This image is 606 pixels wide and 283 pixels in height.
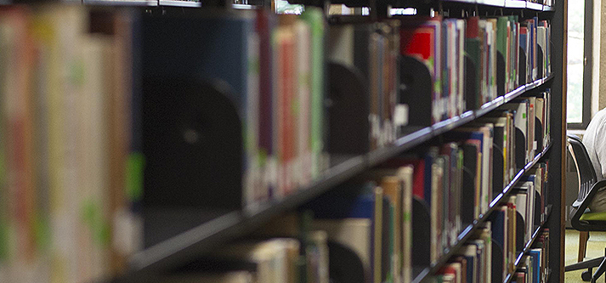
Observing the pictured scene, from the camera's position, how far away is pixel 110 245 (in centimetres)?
109

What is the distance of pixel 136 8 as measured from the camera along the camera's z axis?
3091 mm

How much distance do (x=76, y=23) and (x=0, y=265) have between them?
23 cm

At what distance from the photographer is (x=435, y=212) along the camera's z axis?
2.56 m

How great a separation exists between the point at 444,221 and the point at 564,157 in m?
2.54

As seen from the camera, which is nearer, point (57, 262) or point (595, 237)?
point (57, 262)

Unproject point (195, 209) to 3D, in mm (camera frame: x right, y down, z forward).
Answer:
(-136, 86, 1423)

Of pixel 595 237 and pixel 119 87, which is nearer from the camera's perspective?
pixel 119 87

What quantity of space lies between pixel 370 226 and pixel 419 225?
50 centimetres

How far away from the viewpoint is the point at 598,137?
6.19 meters

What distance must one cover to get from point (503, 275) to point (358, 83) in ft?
6.42

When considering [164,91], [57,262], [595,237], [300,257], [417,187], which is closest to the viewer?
[57,262]

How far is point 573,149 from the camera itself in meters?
6.15

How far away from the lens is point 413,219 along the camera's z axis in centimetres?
248

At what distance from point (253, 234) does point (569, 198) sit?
22.8 ft

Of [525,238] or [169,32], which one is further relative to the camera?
[525,238]

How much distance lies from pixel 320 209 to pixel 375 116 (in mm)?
198

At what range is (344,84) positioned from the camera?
1925 millimetres

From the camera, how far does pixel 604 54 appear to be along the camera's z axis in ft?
26.1

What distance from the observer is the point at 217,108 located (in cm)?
139

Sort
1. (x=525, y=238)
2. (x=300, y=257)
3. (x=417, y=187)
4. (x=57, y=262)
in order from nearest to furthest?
(x=57, y=262)
(x=300, y=257)
(x=417, y=187)
(x=525, y=238)

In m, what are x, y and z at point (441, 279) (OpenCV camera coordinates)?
(0.34, 0.34, 2.72)

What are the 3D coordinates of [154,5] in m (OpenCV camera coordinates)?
(-0.43, -0.39, 3.28)
